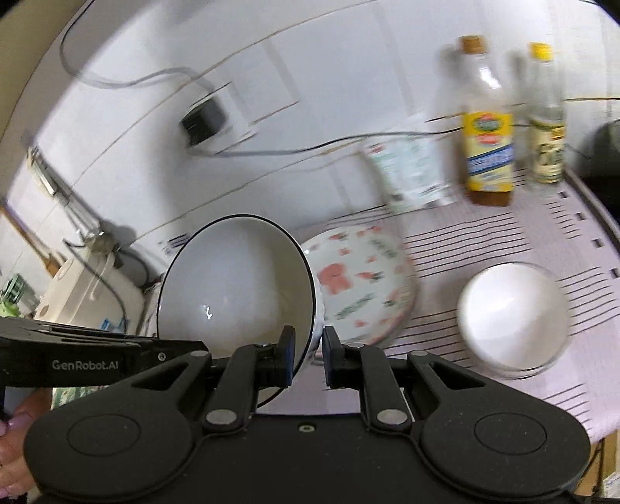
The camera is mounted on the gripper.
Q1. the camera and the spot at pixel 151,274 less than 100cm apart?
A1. Yes

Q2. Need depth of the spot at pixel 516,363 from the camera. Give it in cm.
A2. Around 22.1cm

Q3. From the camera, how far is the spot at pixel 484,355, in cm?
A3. Around 21.6cm

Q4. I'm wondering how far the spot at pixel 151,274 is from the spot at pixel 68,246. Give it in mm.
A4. Around 261mm

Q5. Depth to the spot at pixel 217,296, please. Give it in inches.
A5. Around 7.1in

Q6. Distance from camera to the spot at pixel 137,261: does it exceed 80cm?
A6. No

